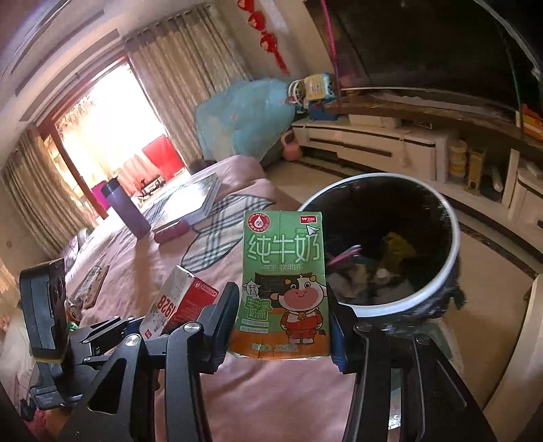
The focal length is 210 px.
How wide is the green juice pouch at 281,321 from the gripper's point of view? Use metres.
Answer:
0.042
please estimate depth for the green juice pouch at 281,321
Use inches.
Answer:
3.7
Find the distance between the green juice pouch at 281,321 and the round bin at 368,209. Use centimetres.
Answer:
25.7
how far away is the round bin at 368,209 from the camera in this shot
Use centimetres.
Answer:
29.5
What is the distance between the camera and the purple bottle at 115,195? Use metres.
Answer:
0.456
